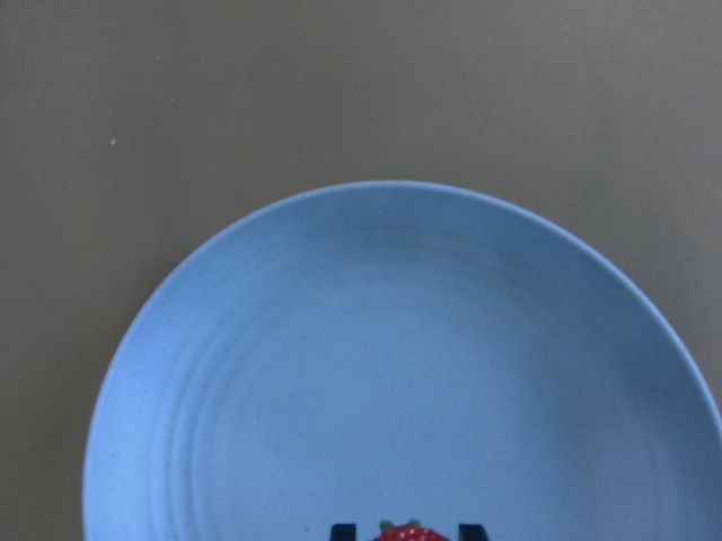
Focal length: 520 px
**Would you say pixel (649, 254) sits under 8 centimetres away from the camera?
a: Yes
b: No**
b

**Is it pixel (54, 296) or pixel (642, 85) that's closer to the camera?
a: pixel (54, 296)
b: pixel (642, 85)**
b

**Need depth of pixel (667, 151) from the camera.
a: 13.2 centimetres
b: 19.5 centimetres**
b

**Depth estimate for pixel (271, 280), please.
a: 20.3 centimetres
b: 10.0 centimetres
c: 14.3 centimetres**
a

